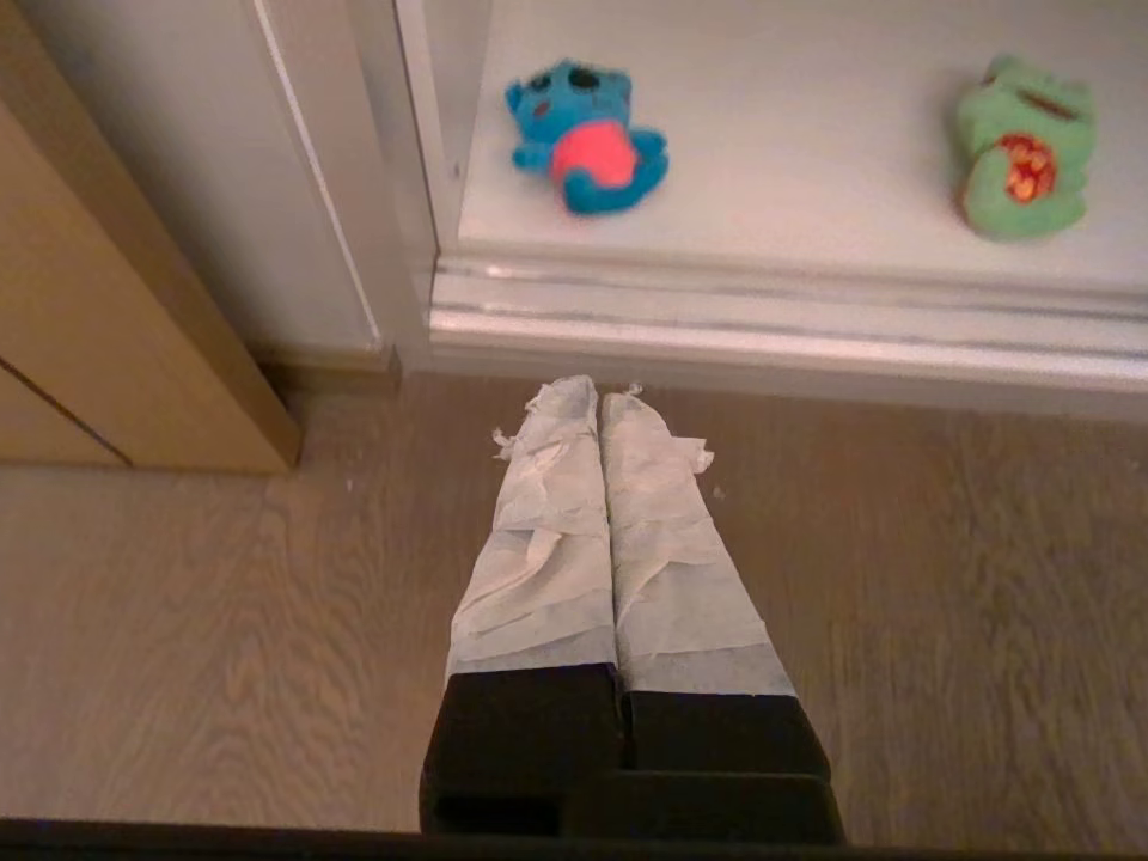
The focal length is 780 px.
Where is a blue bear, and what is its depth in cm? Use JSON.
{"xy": [603, 159], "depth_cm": 69.7}
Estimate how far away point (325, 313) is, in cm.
66.5
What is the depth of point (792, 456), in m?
0.735
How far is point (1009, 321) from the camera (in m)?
0.711
